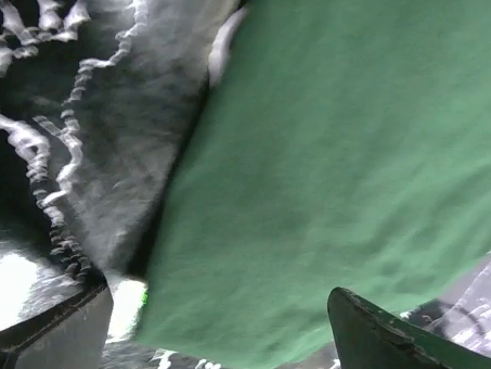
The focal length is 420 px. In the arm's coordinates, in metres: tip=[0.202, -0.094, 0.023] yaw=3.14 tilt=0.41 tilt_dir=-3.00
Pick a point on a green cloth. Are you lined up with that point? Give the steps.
Green cloth: at (361, 158)
Going straight down, the gripper lands at: (208, 276)
Offset right in the image ≈ 0.060 m
Offset up in the image ≈ 0.033 m
Image right, in the arm's axes = (cos(yaw), sin(yaw)) = (cos(3.14), sin(3.14)) = (-1.000, 0.002)
Image up, in the arm's axes = (-sin(yaw), cos(yaw)) = (-0.002, -1.000)
Move = offset right × image right + offset up × image up = 0.060 × (-1.000, 0.002) + 0.033 × (-0.002, -1.000) = (-0.060, -0.033) m
New position = tip + move = (0.202, -0.094) + (-0.060, -0.033) = (0.142, -0.127) m
Distance to move = √((-0.060)² + (-0.033)²) = 0.068 m
Lined up (within 0.02 m)? 0.068 ≥ 0.02, so no
